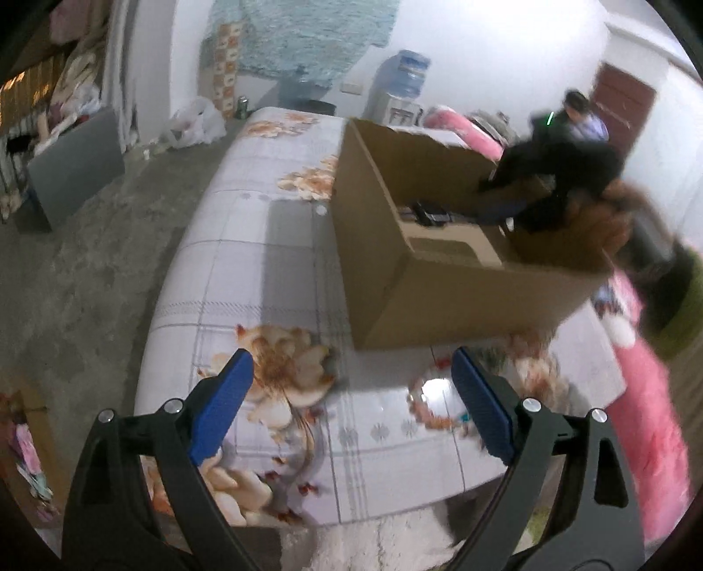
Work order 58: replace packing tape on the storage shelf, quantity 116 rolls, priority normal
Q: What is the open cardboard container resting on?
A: A table with a floral cover
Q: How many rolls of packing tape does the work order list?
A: 116 rolls
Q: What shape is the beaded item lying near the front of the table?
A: Round, like a ring
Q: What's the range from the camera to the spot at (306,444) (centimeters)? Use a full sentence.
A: In this image, the depth of the spot at (306,444) is roughly 16 centimetres.
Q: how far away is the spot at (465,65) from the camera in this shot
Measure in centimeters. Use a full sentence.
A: The distance from the camera to the spot at (465,65) is 151 centimetres.
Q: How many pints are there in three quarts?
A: 6 pints
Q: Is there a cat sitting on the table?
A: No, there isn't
